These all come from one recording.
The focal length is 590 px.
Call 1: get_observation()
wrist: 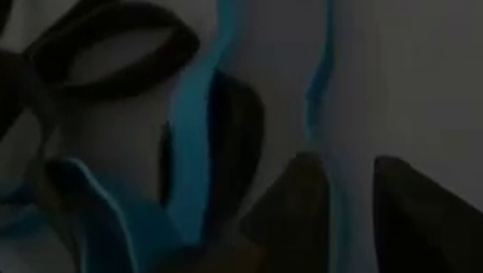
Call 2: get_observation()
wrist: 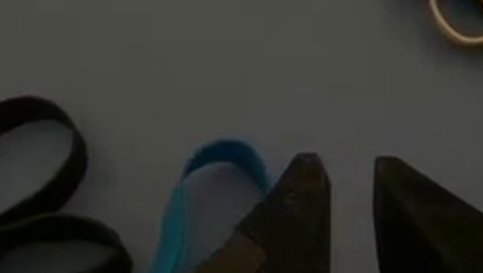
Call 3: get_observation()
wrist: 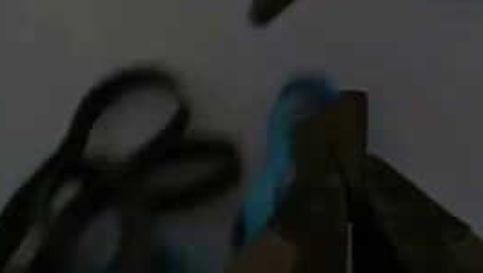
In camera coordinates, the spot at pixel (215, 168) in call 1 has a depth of seventeen centimetres.
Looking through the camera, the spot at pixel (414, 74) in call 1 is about eighteen centimetres away.
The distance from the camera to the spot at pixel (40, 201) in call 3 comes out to twenty-six centimetres.
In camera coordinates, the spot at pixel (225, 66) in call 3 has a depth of thirty-two centimetres.
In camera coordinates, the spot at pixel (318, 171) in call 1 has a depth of ten centimetres.
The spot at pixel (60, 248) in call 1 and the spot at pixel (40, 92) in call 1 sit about five centimetres from each other.
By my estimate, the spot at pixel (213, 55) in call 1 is eighteen centimetres from the camera.
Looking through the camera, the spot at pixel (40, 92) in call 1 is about nineteen centimetres away.
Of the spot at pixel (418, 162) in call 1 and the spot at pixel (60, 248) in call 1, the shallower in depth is the spot at pixel (418, 162) in call 1.
